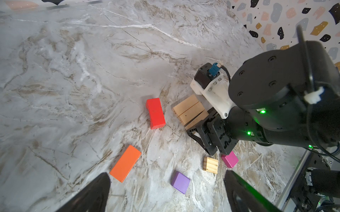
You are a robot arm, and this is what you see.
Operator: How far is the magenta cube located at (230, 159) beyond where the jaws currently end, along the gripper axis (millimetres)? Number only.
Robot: 152
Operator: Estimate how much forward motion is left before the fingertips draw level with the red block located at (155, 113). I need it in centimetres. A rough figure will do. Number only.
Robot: 17
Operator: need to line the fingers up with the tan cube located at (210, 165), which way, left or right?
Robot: right
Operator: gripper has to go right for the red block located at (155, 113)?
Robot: No.
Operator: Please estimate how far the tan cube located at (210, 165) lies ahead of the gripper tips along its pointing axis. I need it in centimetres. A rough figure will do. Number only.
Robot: 13
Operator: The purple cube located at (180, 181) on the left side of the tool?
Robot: No.
